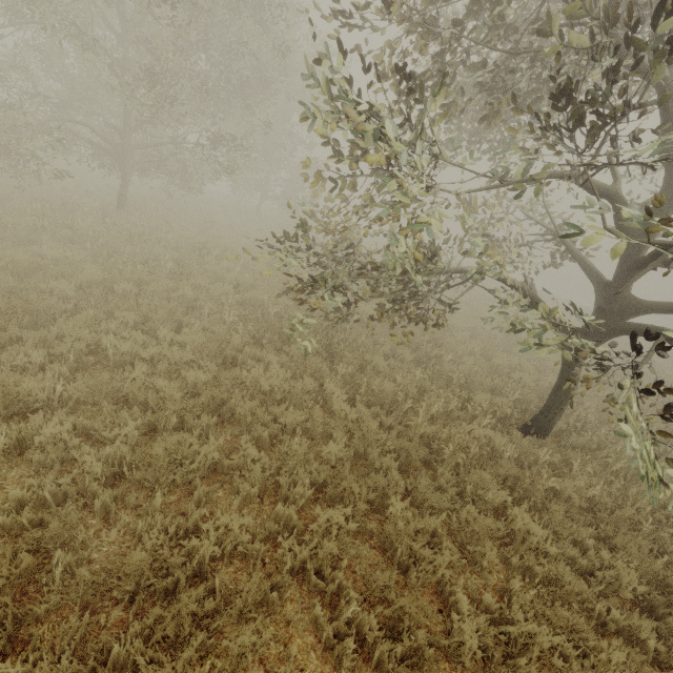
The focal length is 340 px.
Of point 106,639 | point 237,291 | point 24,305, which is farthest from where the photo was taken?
point 237,291

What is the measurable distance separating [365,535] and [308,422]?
182cm

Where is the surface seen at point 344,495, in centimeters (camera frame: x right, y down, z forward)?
(11, 220, 464)

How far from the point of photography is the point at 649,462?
334 centimetres

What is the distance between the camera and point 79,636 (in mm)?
2615

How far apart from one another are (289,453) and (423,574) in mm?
2179

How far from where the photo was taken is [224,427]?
544 centimetres

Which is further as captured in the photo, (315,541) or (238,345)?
(238,345)

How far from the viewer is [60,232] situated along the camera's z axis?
33.8 ft

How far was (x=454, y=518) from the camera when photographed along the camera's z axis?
4344 millimetres

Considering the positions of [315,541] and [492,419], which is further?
[492,419]

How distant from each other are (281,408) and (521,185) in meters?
4.65

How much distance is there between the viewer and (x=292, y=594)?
11.6 ft

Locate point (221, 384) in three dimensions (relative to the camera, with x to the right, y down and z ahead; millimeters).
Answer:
(-1973, 820, 5766)

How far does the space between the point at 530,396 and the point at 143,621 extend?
877 centimetres

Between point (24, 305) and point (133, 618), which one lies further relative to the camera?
point (24, 305)

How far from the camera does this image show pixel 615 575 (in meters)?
4.48

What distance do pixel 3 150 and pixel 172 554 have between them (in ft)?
45.6

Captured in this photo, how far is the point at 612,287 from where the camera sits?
6301 mm

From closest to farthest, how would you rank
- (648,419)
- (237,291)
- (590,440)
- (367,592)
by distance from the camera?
(367,592) < (648,419) < (590,440) < (237,291)

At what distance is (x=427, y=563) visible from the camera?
13.3ft

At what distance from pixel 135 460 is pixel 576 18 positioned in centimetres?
674

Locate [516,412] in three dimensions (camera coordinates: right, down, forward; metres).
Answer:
(4.18, 1.77, 7.80)
